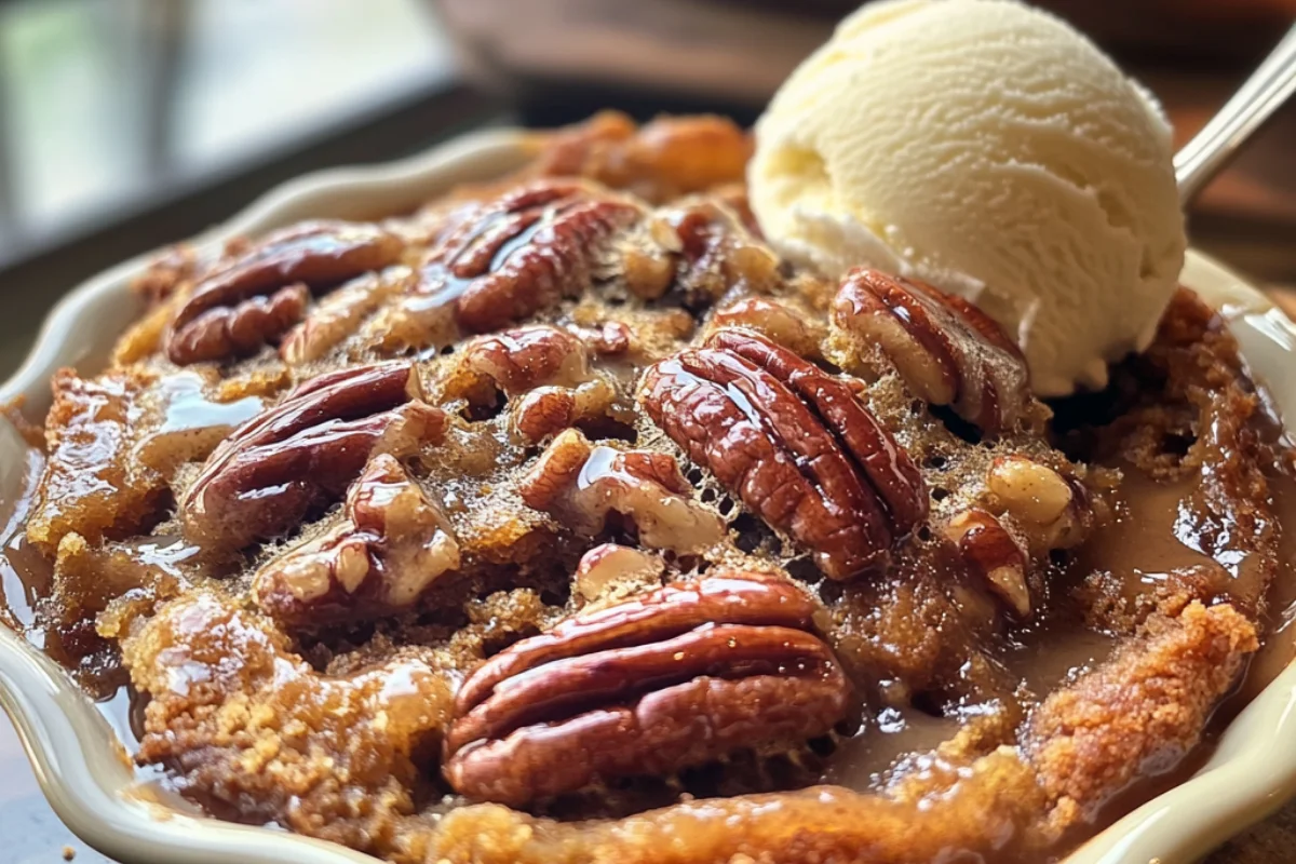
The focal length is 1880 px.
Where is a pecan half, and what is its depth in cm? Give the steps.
Position in the image: (646, 689)
Edges: (447, 744), (821, 643)
Span in the image = sqrt((821 - 447)^2 + (744 - 643)^2) = 387 px
Real span: about 3.3 cm
Distance from the camera = focal length * real span / span in the image = 1880 * 3.3 / 387 = 16.0 cm
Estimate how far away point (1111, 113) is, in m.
0.204
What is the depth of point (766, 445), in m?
0.174
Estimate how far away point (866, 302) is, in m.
0.190
